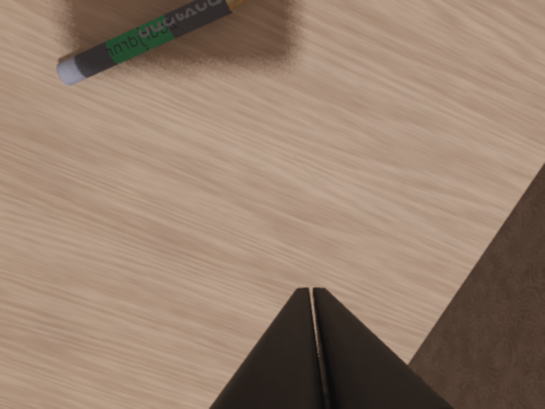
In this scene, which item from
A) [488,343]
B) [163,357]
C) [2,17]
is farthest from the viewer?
[488,343]

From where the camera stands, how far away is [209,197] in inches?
13.64

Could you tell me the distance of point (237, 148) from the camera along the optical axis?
333mm

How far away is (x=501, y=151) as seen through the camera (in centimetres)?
33.3

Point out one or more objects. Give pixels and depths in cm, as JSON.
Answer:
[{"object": "marker", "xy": [143, 38], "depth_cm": 29.1}]

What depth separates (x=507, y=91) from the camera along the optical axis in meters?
0.317

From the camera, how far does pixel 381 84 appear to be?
31.6 centimetres

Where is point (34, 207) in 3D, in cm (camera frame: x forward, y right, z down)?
(35.0, -16.9, 0.2)

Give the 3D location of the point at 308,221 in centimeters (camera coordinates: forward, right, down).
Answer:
(35.3, 2.6, 1.2)

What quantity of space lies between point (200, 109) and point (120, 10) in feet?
0.247

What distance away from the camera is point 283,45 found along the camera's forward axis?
30.7 centimetres

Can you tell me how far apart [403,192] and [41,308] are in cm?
28.9

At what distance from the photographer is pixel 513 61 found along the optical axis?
0.310 meters

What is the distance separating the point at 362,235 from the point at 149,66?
0.186 metres

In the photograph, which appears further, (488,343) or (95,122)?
(488,343)

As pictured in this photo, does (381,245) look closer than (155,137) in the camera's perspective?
No

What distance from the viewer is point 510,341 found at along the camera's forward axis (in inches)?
25.70

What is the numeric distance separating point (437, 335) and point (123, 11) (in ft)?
2.354
